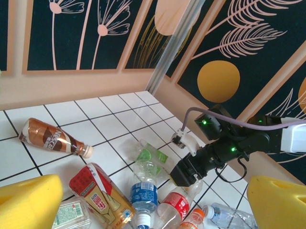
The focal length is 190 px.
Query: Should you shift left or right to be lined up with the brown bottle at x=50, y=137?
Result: I'd say left.
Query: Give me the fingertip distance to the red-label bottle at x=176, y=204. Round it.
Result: The red-label bottle at x=176, y=204 is 38 cm away.
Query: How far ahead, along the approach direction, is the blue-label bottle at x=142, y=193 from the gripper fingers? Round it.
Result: Still 23 cm.
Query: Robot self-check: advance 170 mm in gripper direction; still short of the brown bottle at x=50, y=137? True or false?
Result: True
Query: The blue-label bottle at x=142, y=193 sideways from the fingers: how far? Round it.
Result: Approximately 2 cm left.
